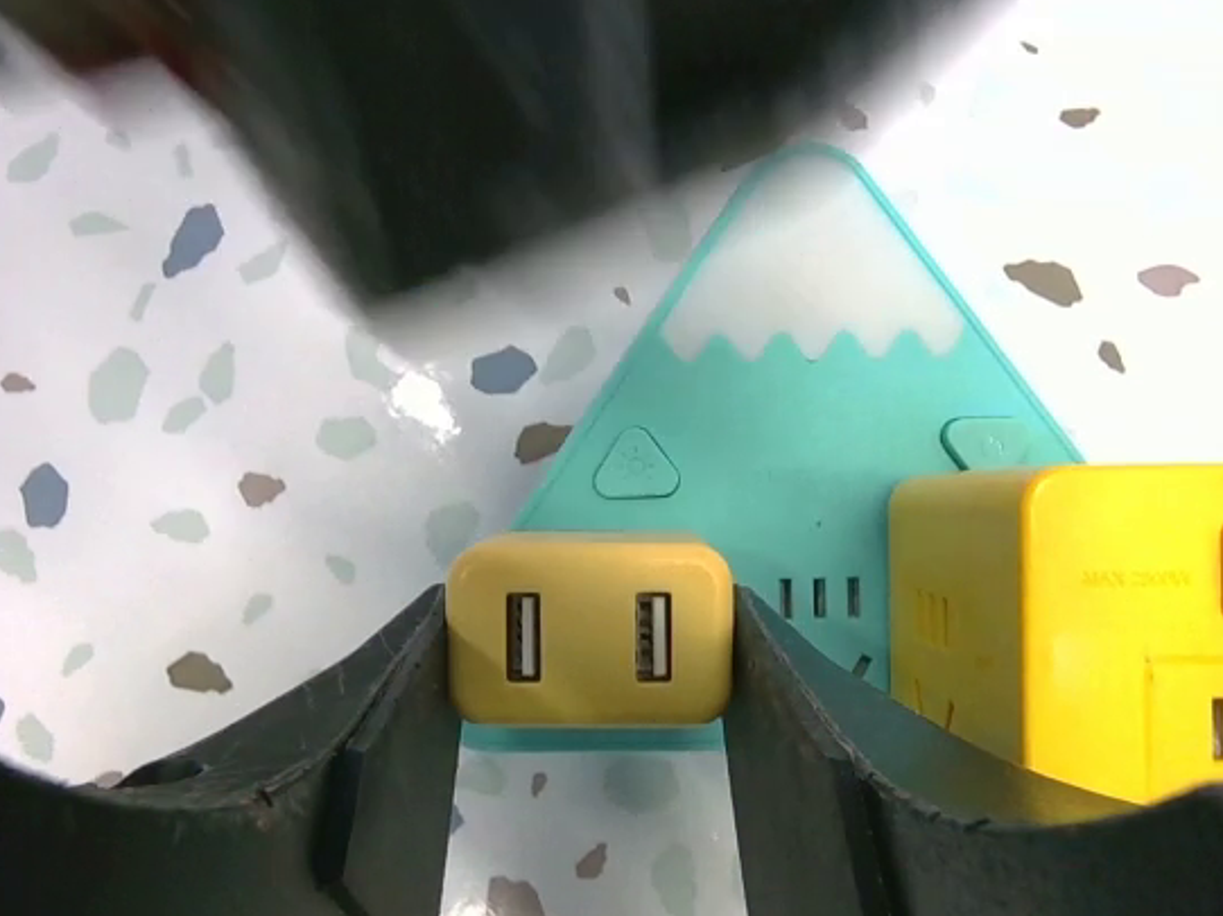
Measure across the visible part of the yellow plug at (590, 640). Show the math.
Real span: about 2.8 cm
Endpoints: (590, 534), (590, 724)
Apparent span = 724 - 534 = 190 px
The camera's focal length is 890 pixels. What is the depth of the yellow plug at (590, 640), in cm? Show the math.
Distance from the camera = focal length * real span / apparent span = 890 * 2.8 / 190 = 13.1 cm
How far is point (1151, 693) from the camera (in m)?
0.102
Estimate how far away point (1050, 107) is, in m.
0.225
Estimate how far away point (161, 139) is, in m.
0.233
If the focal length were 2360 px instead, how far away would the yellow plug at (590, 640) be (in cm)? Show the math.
Distance from the camera = focal length * real span / apparent span = 2360 * 2.8 / 190 = 34.8 cm
